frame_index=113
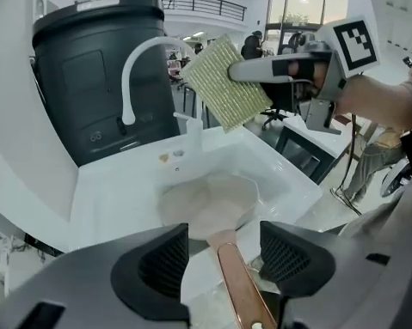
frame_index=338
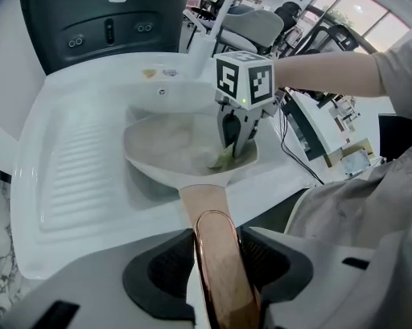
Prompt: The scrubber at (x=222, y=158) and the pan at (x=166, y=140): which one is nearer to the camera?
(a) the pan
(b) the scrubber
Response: (b) the scrubber

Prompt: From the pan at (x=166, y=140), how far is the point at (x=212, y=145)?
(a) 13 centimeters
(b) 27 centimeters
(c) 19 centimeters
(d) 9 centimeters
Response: (a) 13 centimeters

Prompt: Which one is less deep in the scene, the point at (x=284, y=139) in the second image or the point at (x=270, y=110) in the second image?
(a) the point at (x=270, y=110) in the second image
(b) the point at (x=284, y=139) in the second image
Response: (a) the point at (x=270, y=110) in the second image

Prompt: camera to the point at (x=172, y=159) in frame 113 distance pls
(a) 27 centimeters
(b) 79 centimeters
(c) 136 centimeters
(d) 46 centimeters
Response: (d) 46 centimeters

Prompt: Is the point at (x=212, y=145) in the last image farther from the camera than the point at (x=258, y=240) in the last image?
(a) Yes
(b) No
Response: (a) Yes

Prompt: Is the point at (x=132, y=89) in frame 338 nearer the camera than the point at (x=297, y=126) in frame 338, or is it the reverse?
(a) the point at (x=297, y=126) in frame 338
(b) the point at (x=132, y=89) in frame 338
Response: (b) the point at (x=132, y=89) in frame 338

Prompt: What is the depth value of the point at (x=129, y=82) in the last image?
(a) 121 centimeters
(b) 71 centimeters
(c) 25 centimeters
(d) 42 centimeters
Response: (c) 25 centimeters

